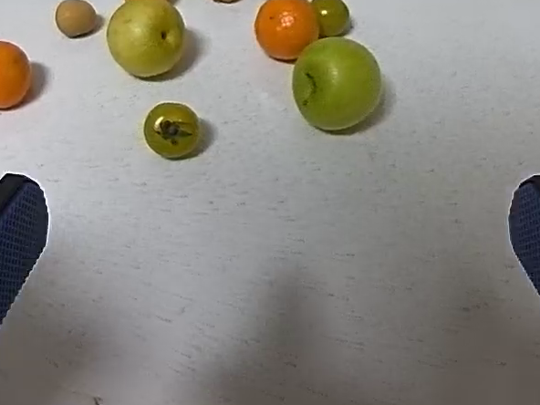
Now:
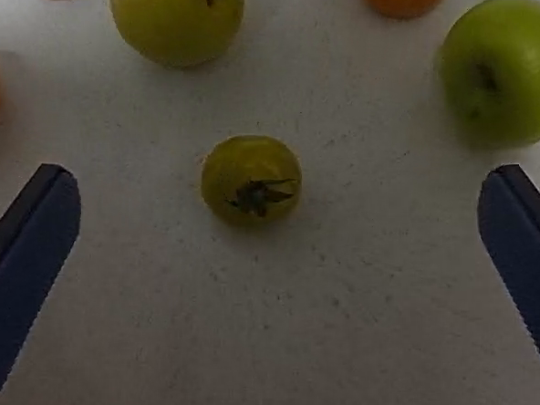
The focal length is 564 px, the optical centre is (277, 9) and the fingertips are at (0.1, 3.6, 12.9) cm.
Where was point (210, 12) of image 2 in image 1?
[163, 42]
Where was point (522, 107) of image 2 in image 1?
[328, 99]
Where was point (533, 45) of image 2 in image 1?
[333, 60]
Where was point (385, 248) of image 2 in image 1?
[246, 178]
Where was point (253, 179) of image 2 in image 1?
[169, 120]
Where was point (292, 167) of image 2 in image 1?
[193, 119]
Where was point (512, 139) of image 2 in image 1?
[327, 119]
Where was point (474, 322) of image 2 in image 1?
[292, 222]
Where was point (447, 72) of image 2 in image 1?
[294, 81]
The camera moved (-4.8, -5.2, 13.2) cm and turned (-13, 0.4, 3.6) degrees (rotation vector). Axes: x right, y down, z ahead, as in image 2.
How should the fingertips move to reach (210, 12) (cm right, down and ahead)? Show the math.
In image 1: (163, 42)
Lens distortion: small
Without the rotation = (163, 42) rotated by (13, -0.4, -3.6) degrees = (156, -79)
Disparity in y = -79 − 12 = -91 px
Pixels from centre = -79 − 9 = -88 px
Depth = (focal length × move down − pixels from centre × move ahead) ÷ disparity = (564 × (-5.2) − (-88) × 13.2) ÷ (-91) = (-2932.8 − (-1161.6)) ÷ (-91) = -1771.2 ÷ (-91) = 19.5 cm
Right of the camera = (x − centre x) × depth ÷ focal length = (210 − 277) × 19.5 ÷ 564 = -2.3 cm
Down from the camera = (y − centre y) × depth ÷ focal length = (12 − 9) × 19.5 ÷ 564 = 0.1 cm
Offset = (right, down, depth) − fingertips = (-2.3, 0.1, 19.5) − (0.1, 3.6, 12.9) = (-2.4, -3.5, 6.6) cm
Between the fingers? no
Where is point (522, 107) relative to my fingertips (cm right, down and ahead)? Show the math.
In image 1: (328, 99)
Lens distortion: too large to triangulate
Depth ≈ 15.7 cm
Right of the camera ≈ 7.4 cm
Down from the camera ≈ 2.9 cm
Offset = (right, down, depth) − fingertips = (7.4, 2.9, 15.7) − (0.1, 3.6, 12.9) = (7.3, -0.7, 2.8) cm
Between the fingers? no
